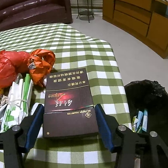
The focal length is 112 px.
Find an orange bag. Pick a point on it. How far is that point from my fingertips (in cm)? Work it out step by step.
Where the fingertips would meet: at (70, 110), depth: about 12.9 cm
Orange bag: at (40, 65), depth: about 14.9 cm
Forward = object depth - fingertip depth = 14.9 - 12.9 = 2.0 cm
Right of the fingertips: about -4.1 cm
Down from the fingertips: about -5.5 cm
Distance = sqrt(forward^2 + right^2 + down^2) = sqrt(2.0^2 + (-4.1)^2 + (-5.5)^2) = 7.1 cm
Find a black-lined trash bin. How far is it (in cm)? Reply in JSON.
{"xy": [151, 92], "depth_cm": 26.5}
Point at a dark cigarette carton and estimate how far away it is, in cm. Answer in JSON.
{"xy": [68, 99], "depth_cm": 11.7}
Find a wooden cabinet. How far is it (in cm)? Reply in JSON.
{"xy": [142, 16], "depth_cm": 100.1}
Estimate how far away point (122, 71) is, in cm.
92.4
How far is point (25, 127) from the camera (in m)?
0.074
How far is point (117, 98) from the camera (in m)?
0.134
